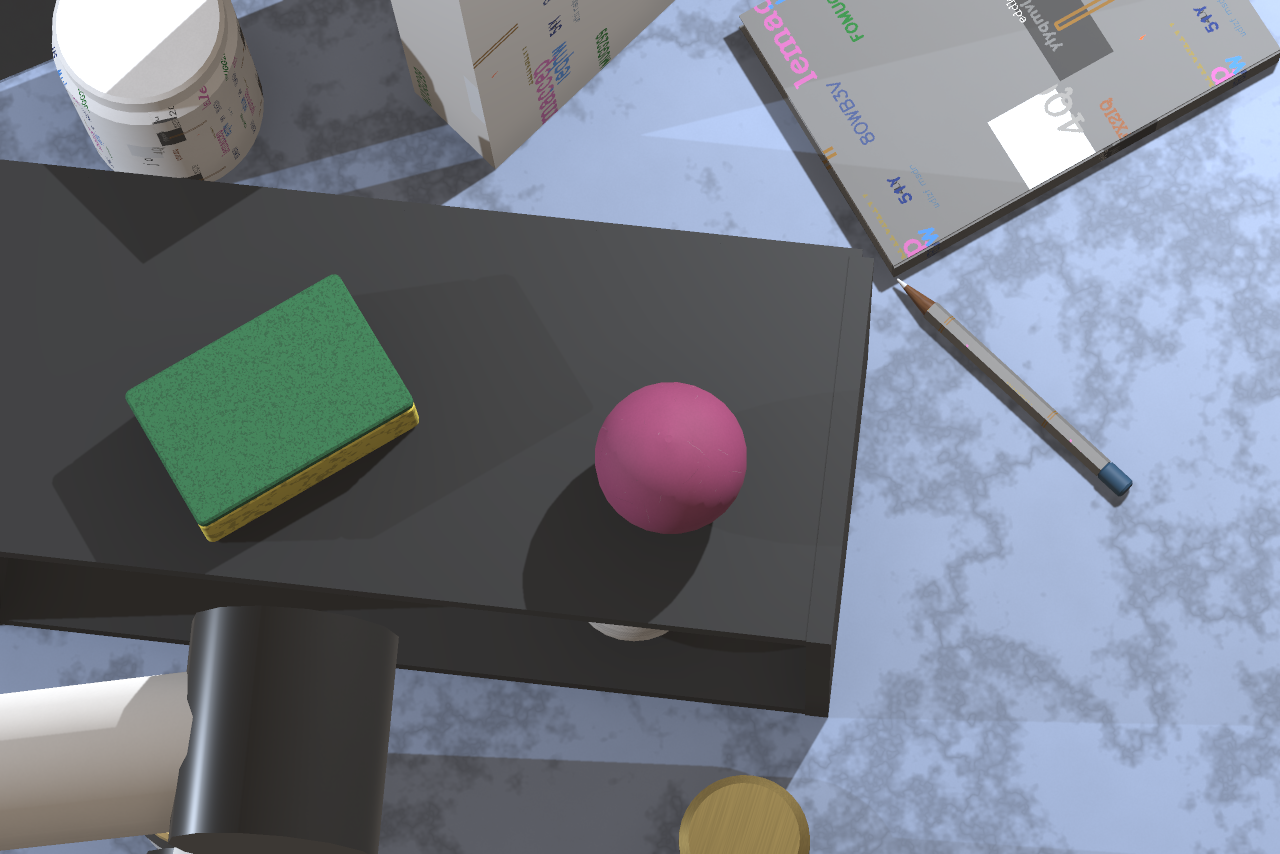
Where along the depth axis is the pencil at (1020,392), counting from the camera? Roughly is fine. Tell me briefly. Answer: The distance from the camera to the pencil at (1020,392) is 1.8 metres.
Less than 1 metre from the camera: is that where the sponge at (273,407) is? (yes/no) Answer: No.
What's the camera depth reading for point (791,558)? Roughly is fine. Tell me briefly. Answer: The depth of point (791,558) is 1.7 metres.
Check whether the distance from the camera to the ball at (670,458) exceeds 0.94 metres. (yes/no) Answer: Yes.
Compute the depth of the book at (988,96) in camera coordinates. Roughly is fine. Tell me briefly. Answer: In camera coordinates, the book at (988,96) has a depth of 1.9 metres.
